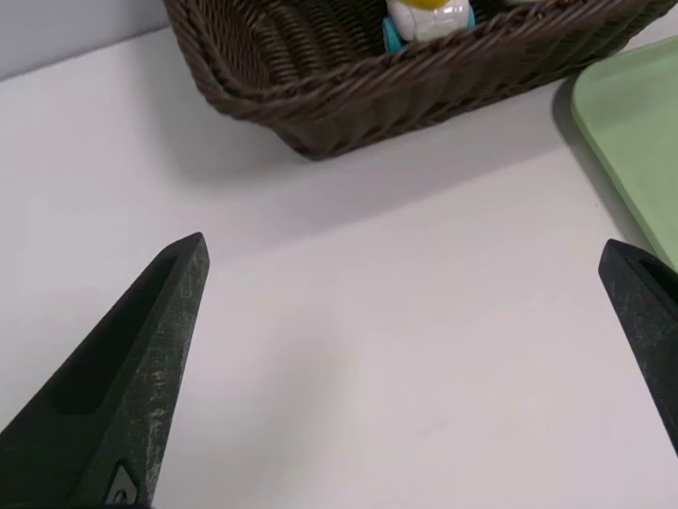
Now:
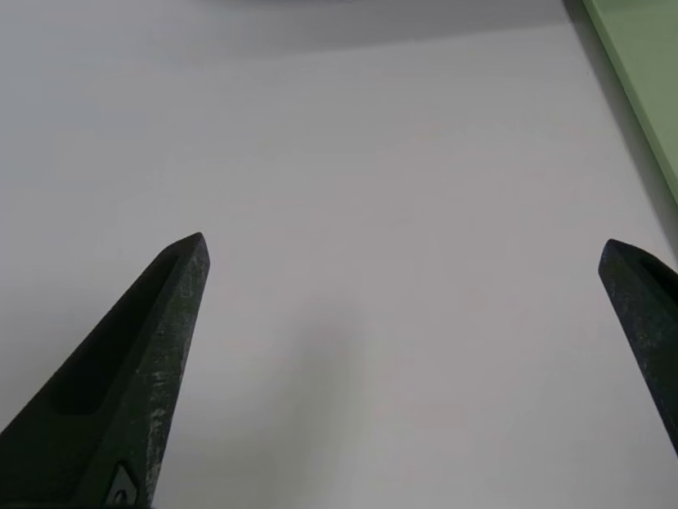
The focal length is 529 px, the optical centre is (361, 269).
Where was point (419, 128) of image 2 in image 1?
[430, 306]
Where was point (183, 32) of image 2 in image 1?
[175, 234]
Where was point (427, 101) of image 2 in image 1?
[432, 271]
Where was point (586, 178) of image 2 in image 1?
[607, 332]
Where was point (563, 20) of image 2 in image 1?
[558, 143]
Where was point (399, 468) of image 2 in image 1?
out of view
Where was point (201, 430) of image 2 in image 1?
out of view
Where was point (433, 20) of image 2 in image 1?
[420, 172]
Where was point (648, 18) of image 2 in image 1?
[636, 128]
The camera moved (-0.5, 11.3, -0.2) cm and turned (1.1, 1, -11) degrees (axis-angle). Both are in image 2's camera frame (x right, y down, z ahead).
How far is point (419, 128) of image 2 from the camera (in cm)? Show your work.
Same point in image 1: (430, 306)
Lens distortion: small
Corrected for the turn = (430, 306) rotated by (-1.1, -1, 11) degrees = (412, 328)
Disparity in y = 328 − 128 = 200 px
Pixels from centre = 328 − 269 = 59 px
Depth = (focal length × move down − pixels from centre × move ahead) / disparity = (529 × 11.3 − 59 × (-0.2)) / 200 = (5977.7 − (-11.8)) / 200 = 5989.5 / 200 = 29.9 cm
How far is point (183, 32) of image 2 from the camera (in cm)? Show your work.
Same point in image 1: (175, 234)
Lens distortion: small
Corrected for the turn = (175, 234) rotated by (-1.1, -1, 11) degrees = (174, 208)
Disparity in y = 208 − 32 = 176 px
Pixels from centre = 208 − 269 = -61 px
Depth = (focal length × move down − pixels from centre × move ahead) / disparity = (529 × 11.3 − (-61) × (-0.2)) / 176 = (5977.7 − 12.2) / 176 = 5965.5 / 176 = 33.9 cm
